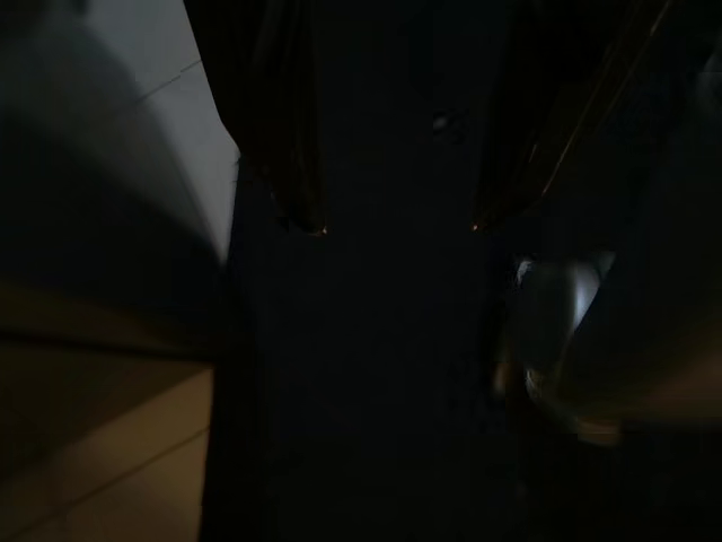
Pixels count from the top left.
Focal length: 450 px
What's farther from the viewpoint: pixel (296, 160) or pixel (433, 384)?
pixel (433, 384)
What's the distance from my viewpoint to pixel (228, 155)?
75.7 cm
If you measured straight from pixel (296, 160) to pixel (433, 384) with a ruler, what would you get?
55.1 cm
